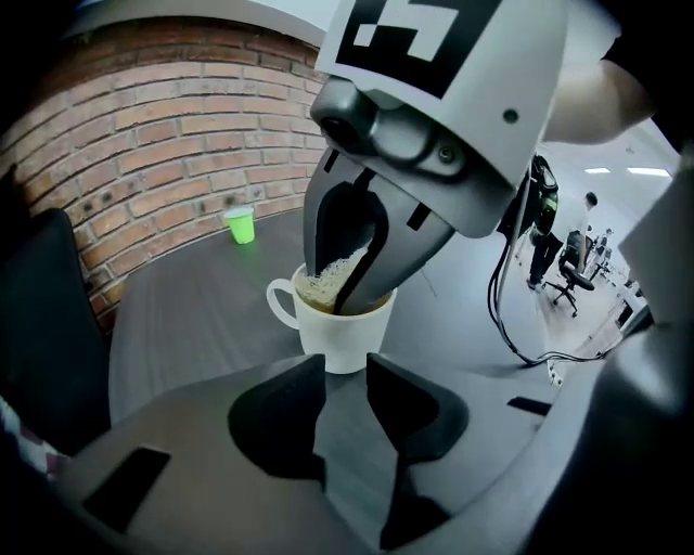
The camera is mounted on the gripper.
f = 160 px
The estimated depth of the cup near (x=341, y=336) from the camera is 4.5 inches.
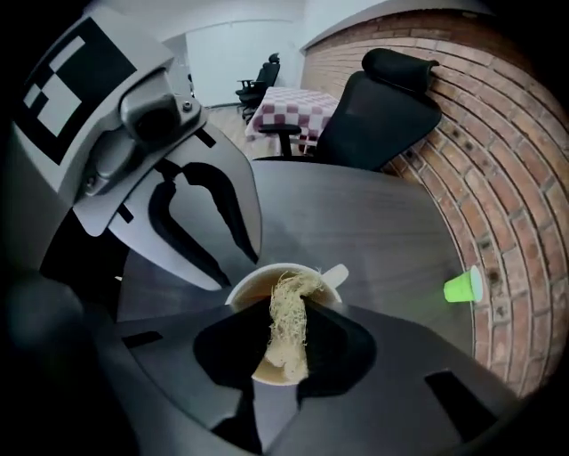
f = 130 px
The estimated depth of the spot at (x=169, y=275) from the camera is 6.5 inches.
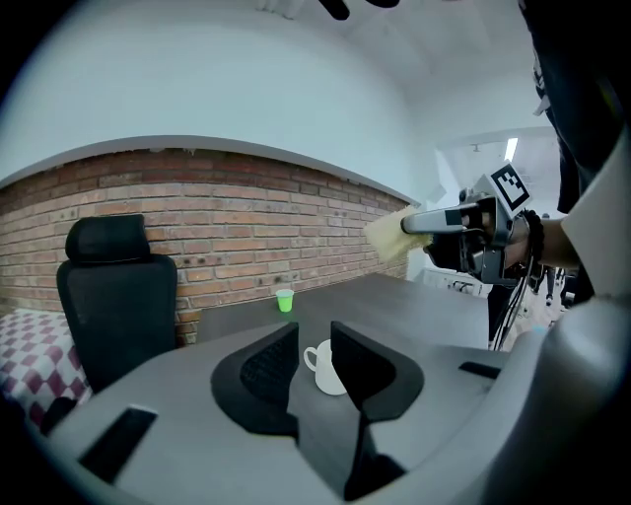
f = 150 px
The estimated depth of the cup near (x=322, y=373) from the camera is 10.0 inches.
